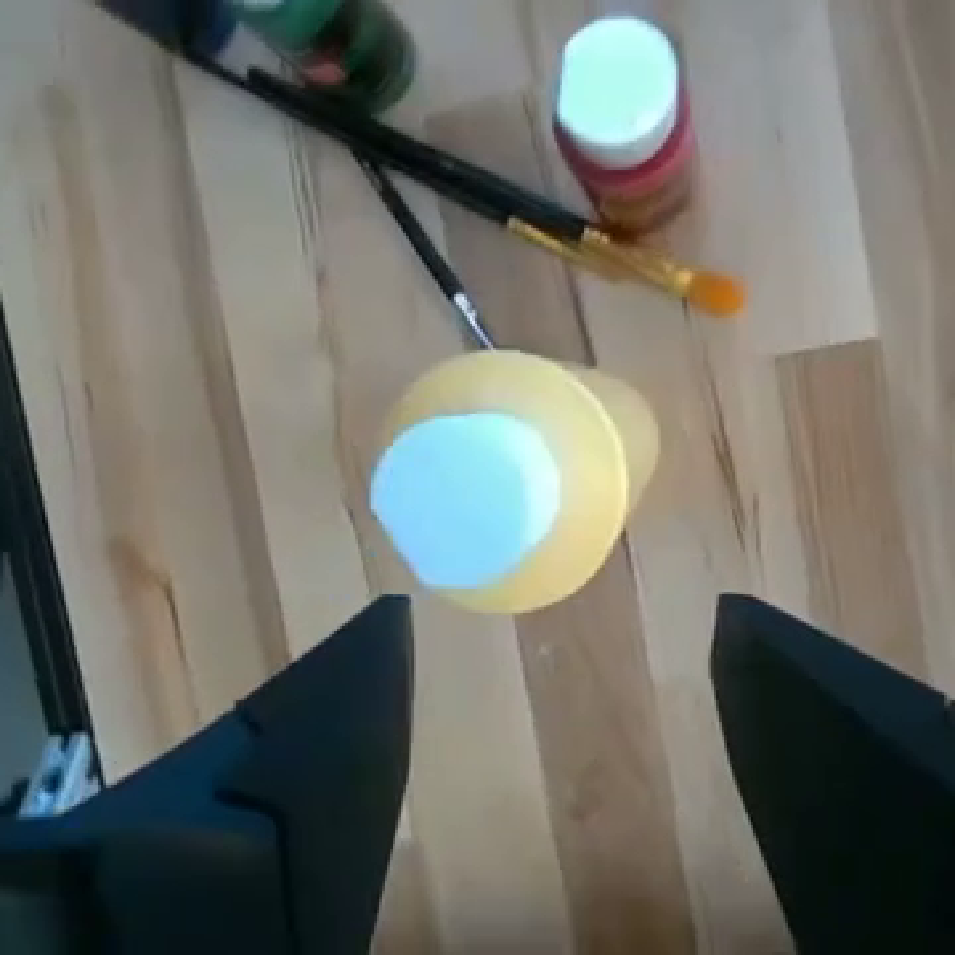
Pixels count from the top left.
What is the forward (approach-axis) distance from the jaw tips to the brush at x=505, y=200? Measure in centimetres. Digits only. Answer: 20.5
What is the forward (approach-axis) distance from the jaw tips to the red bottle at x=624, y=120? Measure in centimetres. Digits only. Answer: 10.5
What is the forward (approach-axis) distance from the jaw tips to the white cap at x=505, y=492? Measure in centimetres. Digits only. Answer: 2.8
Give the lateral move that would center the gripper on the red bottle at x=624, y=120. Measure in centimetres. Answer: right: 1.7
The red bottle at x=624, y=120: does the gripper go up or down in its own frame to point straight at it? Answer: up
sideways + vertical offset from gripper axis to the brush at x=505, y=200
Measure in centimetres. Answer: left: 0.8 / up: 4.2
